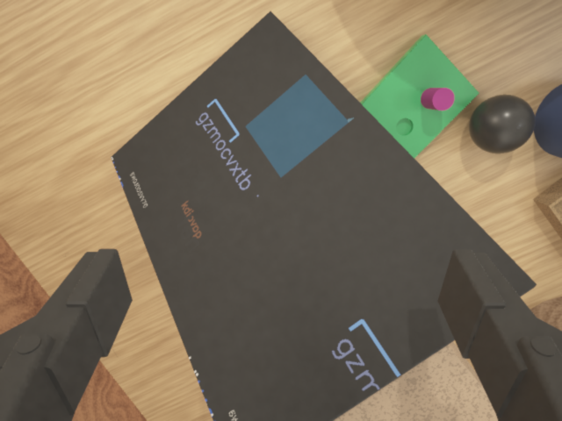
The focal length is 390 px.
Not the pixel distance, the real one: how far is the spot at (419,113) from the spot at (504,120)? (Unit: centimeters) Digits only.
5
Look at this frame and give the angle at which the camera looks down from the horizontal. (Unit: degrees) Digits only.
73
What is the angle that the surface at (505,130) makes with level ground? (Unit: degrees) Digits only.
22
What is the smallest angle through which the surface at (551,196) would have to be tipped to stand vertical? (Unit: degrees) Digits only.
0
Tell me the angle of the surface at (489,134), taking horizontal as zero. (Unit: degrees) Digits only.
50
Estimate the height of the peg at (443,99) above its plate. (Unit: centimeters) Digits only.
2
